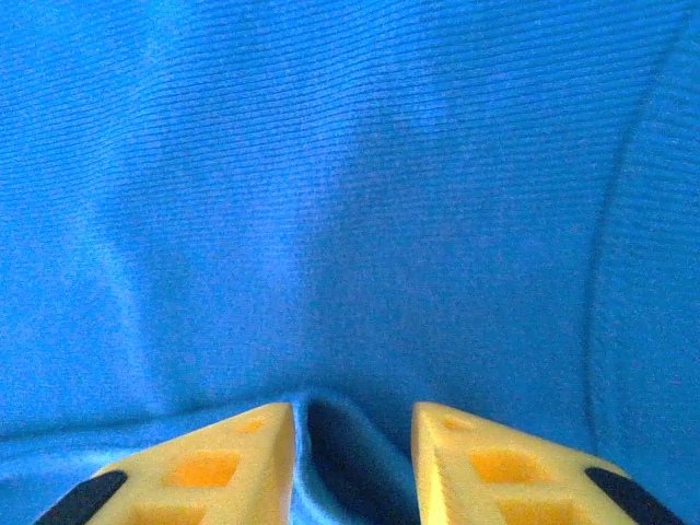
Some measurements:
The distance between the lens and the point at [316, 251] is 0.108 metres.
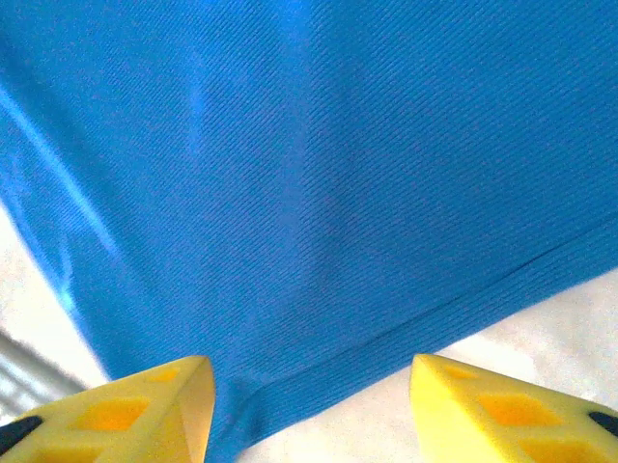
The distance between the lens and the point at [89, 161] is 0.192 metres.
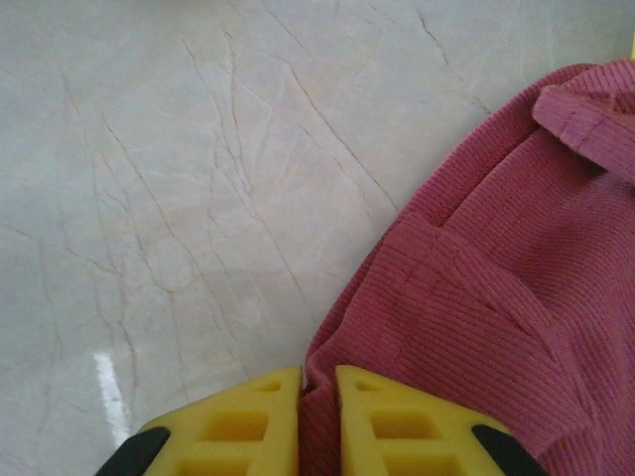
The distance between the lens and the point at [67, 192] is 0.117 metres.
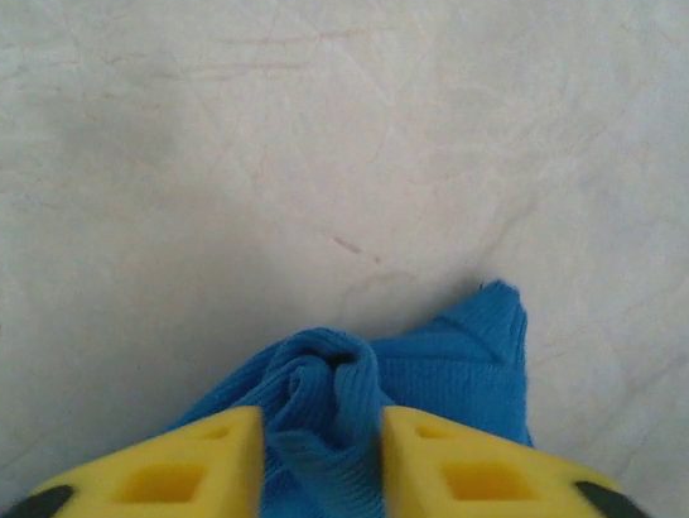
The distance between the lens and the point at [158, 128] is 0.117 metres.
